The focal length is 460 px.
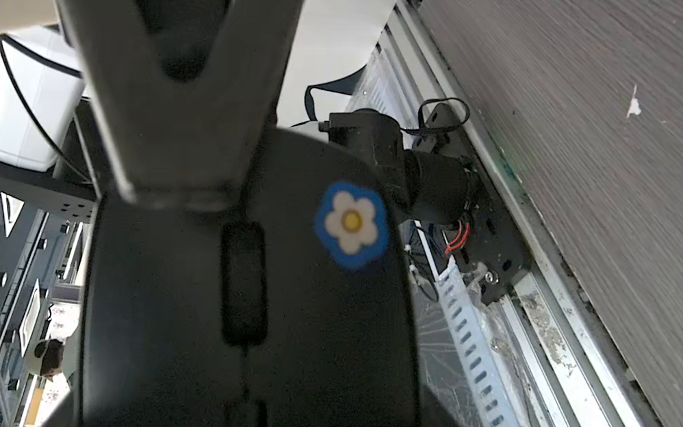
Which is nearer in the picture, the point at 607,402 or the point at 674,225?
the point at 674,225

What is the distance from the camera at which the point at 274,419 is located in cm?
7.3

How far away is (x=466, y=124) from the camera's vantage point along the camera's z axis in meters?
0.49

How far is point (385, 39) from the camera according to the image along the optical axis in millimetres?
683

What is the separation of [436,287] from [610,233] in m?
0.19

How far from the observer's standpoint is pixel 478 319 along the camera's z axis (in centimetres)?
45.0

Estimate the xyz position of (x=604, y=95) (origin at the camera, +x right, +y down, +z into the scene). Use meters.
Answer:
(0.183, -0.081, 0.358)

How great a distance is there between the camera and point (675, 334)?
0.31m

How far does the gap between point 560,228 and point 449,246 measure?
0.12 m

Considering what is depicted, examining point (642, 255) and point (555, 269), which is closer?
point (642, 255)

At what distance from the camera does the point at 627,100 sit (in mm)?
343

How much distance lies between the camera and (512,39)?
0.45 metres

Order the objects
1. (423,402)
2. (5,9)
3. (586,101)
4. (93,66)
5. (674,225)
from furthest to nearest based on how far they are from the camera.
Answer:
(586,101) > (674,225) > (5,9) > (423,402) > (93,66)

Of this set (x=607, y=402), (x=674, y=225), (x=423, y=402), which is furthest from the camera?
(x=607, y=402)

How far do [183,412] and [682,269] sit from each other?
0.32 metres

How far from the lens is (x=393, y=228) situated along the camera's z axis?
0.08m

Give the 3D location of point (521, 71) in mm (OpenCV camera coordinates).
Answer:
(157, -121, 434)

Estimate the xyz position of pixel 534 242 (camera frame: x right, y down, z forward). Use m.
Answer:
(0.148, 0.018, 0.405)

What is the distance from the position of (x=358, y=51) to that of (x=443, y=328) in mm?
415

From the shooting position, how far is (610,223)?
348mm

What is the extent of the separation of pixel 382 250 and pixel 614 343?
33.0 cm

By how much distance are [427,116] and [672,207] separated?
0.27 metres
